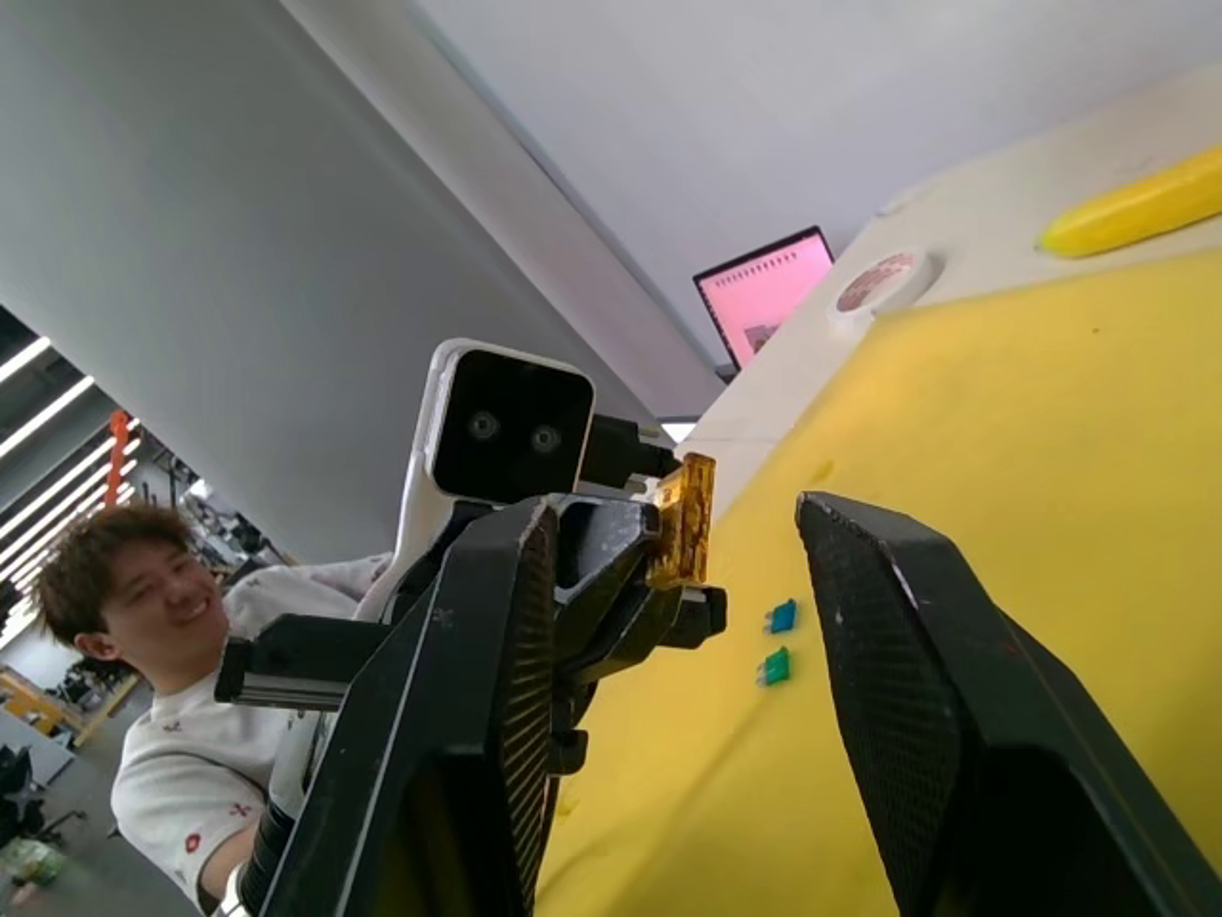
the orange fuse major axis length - 0.8 inches
